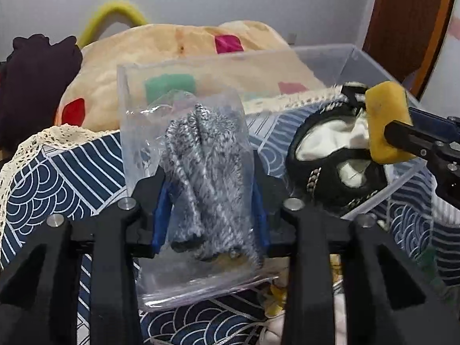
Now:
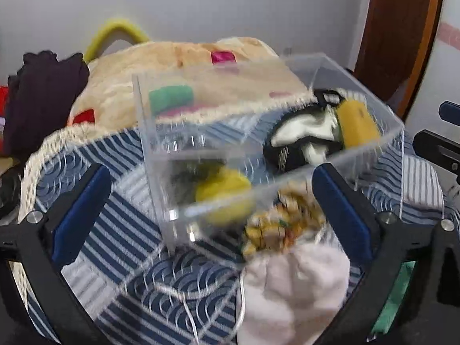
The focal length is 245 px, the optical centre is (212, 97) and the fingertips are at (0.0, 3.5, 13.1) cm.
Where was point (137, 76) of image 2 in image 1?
[124, 69]
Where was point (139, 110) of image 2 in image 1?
[124, 110]
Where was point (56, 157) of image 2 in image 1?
[28, 168]
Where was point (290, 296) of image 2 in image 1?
out of view
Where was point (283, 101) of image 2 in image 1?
[302, 97]
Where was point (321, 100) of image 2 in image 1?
[352, 99]
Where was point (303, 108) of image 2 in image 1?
[331, 109]
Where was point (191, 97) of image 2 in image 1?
[192, 86]
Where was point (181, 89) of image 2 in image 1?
[181, 78]
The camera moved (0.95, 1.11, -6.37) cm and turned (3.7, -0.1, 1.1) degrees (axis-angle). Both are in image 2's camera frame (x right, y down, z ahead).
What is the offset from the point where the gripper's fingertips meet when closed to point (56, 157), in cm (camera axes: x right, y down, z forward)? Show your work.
In image 1: (28, 168)
Lens distortion: too large to triangulate
Depth by eye: about 22.7 cm
Right of the camera: about -17.5 cm
Down from the camera: about 6.8 cm
From the fingertips = (right, down, depth) - fingertips = (-17.5, 6.8, 22.7) - (0.0, 3.5, 13.1) = (-17.5, 3.3, 9.6) cm
Would the fingertips close on that exact spot? no
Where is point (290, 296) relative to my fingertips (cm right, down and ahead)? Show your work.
In image 1: out of view, so can't triangulate
Depth by eye: about 11.4 cm
Right of the camera: about 5.1 cm
Down from the camera: about 13.1 cm
From the fingertips = (right, down, depth) - fingertips = (5.1, 13.1, 11.4) - (0.0, 3.5, 13.1) = (5.1, 9.6, -1.7) cm
Would the fingertips close on that exact spot? no
